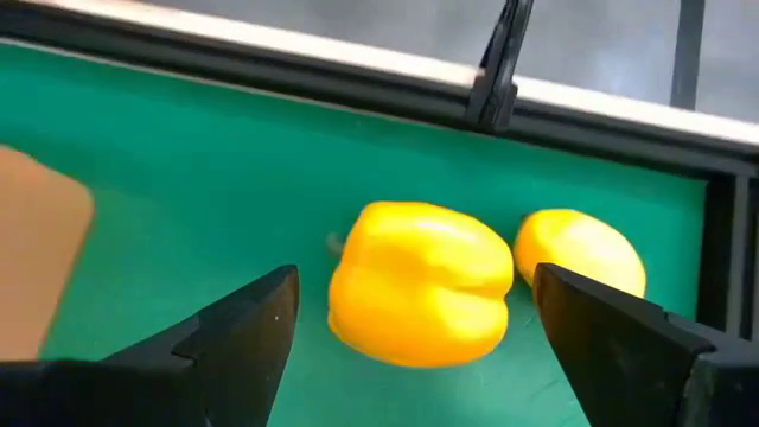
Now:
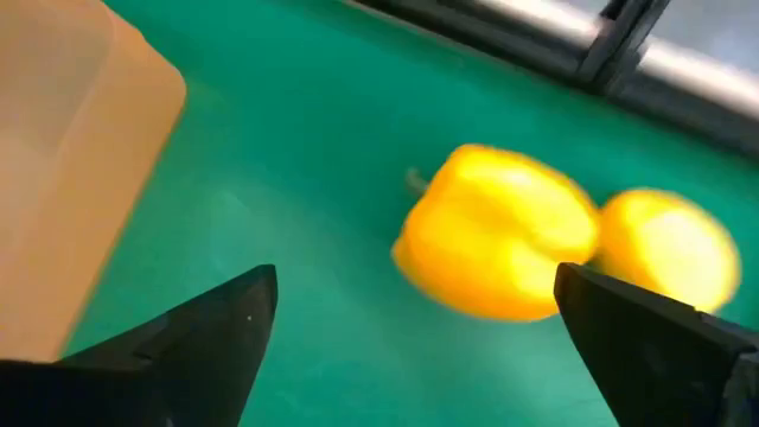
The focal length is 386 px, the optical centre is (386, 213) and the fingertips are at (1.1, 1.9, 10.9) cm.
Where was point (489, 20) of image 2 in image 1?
[371, 85]
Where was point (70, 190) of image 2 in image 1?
out of view
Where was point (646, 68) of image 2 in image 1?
[524, 104]
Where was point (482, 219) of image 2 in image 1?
[400, 270]
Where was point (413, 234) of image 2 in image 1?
[339, 297]
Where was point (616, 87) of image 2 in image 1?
[500, 124]
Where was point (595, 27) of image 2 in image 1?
[471, 77]
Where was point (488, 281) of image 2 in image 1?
[422, 329]
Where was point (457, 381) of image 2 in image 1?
out of view
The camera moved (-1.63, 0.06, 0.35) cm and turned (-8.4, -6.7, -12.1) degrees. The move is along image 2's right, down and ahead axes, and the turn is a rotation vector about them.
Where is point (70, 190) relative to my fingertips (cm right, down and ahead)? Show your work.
In image 1: out of view, so can't triangulate
Depth ≈ 18.2 cm
Right of the camera ≈ -15.2 cm
Down from the camera ≈ -1.1 cm
Offset = (right, down, depth) - fingertips = (-15.2, -1.1, 18.2) - (1.1, 1.9, 10.9) = (-16.3, -3.0, 7.3) cm
If I closed now, would that point be between the fingertips? no
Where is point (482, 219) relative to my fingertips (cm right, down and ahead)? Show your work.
In image 1: (400, 270)
Lens distortion: small
Corrected for the turn = (400, 270) rotated by (8.4, 6.7, 12.1) degrees = (439, 220)
Parallax in x = 439 - 482 = -43 px
Pixels from centre = 439 - 386 = 53 px
Depth = (focal length · move right - pixels from centre · move ahead) / parallax = (386 · (-1.63) - 53 · 0.35) / (-43) = (-629.18 - 18.55) / (-43) = -647.73 / (-43) = 15.1 cm
Right of the camera = (x - centre x) · depth / focal length = (482 - 386) · 15.1 / 386 = 3.8 cm
Down from the camera = (y - centre y) · depth / focal length = (219 - 213) · 15.1 / 386 = 0.2 cm
Offset = (right, down, depth) - fingertips = (3.8, 0.2, 15.1) - (1.1, 1.9, 10.9) = (2.7, -1.7, 4.2) cm
If I closed now, would that point be between the fingertips? no
